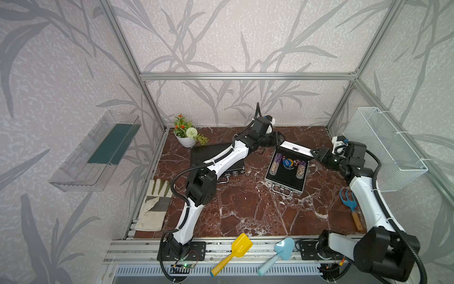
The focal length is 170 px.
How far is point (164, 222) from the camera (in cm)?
82.8
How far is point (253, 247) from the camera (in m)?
0.768
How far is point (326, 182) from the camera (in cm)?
96.5
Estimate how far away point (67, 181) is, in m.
0.579
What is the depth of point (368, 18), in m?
0.775
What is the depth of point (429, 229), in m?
0.622
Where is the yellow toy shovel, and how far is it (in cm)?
(240, 246), 76.2 cm
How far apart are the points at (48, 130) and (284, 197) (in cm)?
95.4
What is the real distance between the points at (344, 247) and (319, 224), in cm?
28.8
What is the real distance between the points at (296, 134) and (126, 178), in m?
1.039
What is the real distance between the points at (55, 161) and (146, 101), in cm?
59.9
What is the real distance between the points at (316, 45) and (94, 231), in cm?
128.0
